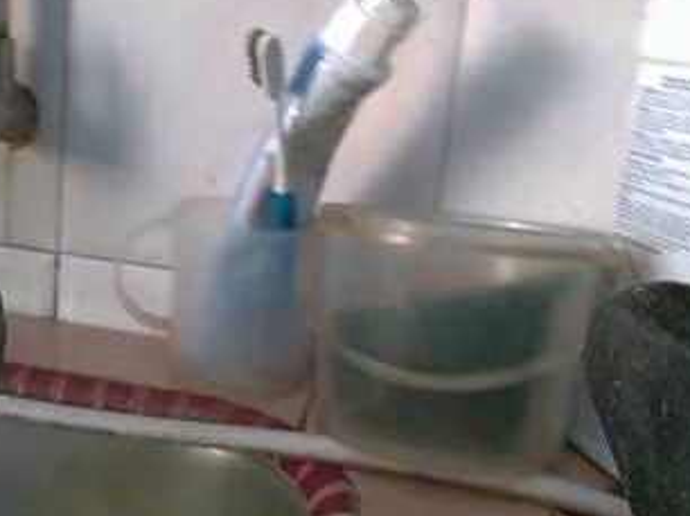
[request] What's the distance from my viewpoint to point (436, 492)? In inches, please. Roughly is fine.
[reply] 14 inches
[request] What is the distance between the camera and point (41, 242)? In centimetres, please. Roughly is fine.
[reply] 47 centimetres
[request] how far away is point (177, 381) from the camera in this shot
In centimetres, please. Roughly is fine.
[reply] 42 centimetres
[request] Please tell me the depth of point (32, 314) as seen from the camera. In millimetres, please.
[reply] 475 millimetres
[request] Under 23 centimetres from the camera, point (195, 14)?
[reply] no
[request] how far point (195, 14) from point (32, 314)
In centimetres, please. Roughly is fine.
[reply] 18 centimetres
